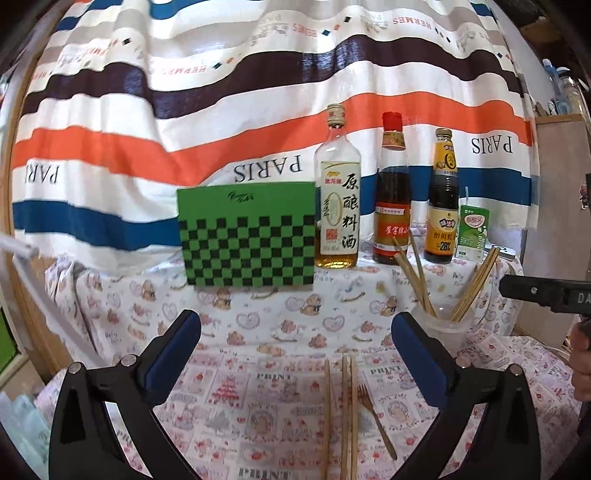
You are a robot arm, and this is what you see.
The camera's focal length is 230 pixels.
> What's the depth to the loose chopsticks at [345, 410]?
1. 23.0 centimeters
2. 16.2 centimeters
1
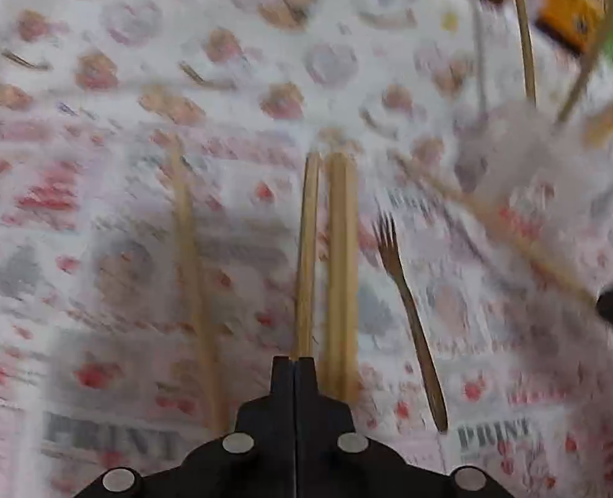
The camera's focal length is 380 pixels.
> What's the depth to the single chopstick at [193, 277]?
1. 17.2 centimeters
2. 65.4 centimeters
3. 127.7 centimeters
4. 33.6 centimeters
1
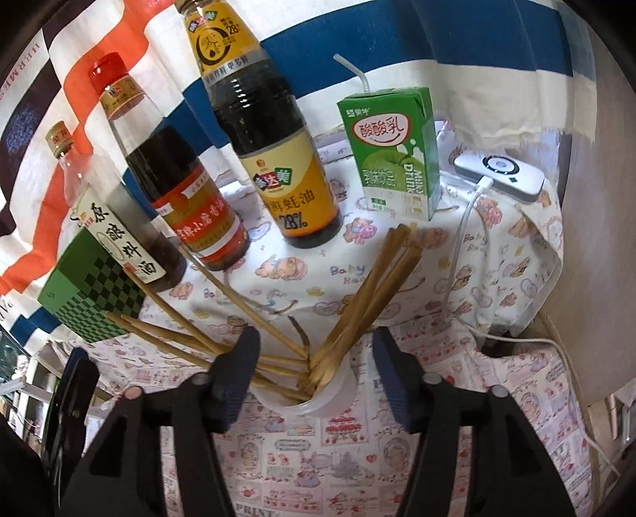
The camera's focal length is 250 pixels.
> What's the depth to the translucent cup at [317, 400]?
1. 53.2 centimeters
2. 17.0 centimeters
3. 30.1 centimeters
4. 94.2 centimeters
2
